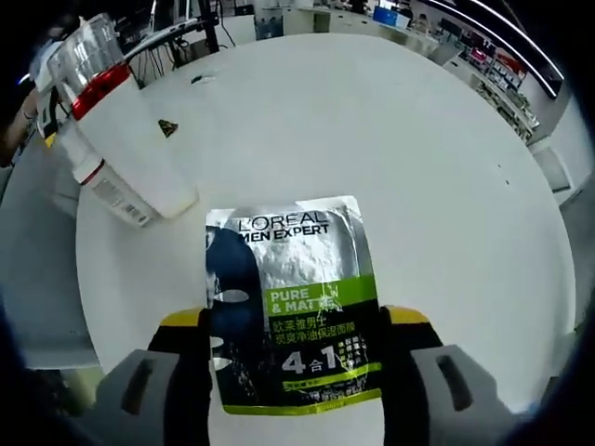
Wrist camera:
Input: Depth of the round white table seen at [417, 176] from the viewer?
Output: I'd estimate 164 mm.
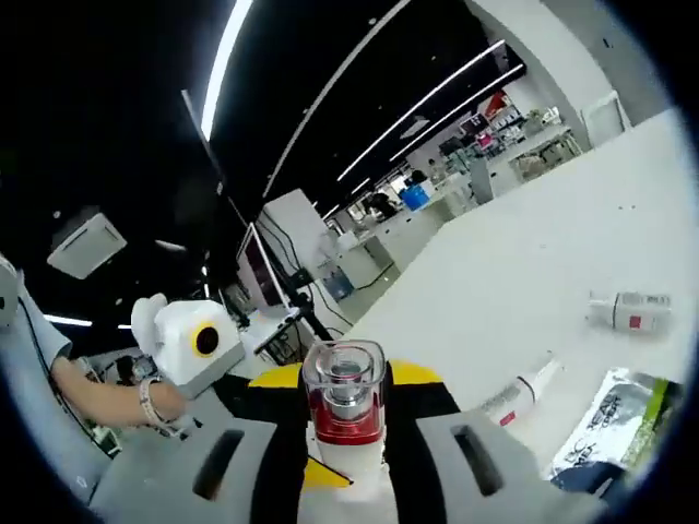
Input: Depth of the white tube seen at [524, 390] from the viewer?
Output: I'd estimate 126 mm.
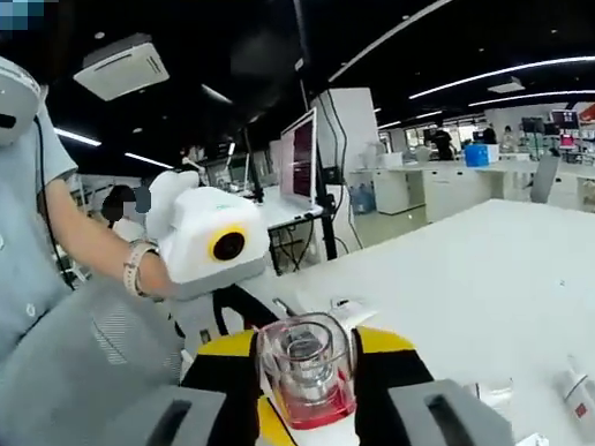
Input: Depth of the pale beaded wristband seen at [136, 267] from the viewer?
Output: I'd estimate 201 mm.
